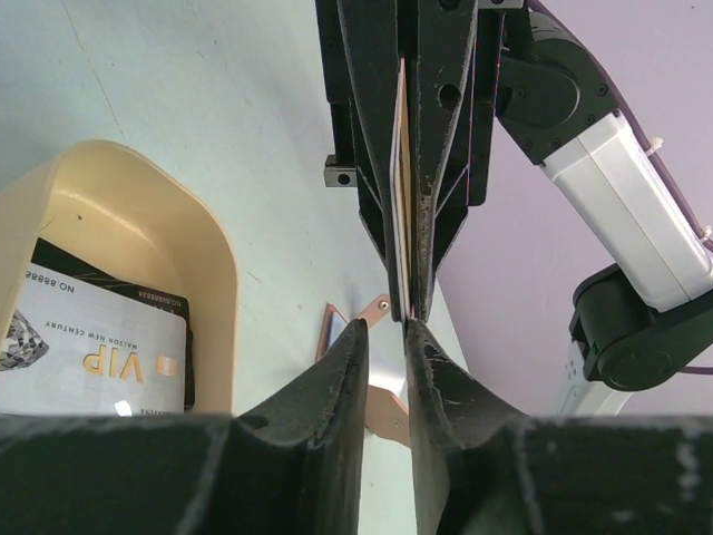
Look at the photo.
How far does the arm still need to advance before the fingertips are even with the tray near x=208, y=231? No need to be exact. 4 inches.
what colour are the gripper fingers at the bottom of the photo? the gripper fingers are black.
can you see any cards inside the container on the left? yes, there are cards in the container on the left.
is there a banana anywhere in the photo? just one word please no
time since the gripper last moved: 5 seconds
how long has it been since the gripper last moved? it's been 5 seconds since the gripper last moved.
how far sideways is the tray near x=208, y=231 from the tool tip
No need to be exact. 4 inches to the left.
